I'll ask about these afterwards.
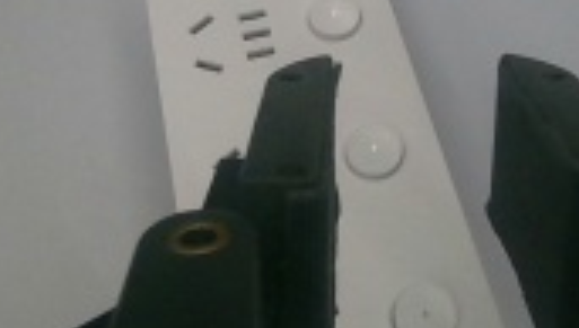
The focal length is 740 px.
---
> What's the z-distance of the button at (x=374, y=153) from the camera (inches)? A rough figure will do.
7 inches
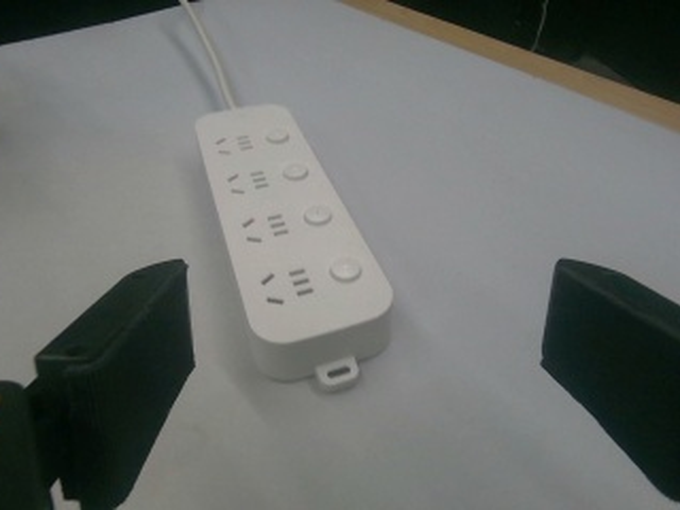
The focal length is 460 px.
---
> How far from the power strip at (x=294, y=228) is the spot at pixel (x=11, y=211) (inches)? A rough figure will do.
8 inches
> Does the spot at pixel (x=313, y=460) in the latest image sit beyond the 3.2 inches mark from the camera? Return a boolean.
True
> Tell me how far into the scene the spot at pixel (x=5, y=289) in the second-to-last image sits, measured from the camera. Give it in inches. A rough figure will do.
8 inches
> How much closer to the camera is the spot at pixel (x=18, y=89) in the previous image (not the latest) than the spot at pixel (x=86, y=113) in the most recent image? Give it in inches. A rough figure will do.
6 inches
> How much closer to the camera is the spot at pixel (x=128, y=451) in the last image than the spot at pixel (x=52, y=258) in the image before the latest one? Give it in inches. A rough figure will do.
6 inches
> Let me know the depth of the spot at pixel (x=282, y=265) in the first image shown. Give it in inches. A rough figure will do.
3 inches
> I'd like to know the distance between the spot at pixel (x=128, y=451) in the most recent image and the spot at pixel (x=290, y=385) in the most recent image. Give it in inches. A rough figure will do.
6 inches
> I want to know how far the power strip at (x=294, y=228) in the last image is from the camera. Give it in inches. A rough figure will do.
9 inches
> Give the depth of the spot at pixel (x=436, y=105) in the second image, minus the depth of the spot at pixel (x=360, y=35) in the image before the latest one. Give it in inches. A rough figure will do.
8 inches
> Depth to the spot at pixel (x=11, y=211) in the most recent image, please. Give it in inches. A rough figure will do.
11 inches
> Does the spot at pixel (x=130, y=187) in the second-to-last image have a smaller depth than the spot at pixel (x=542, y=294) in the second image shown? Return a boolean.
True
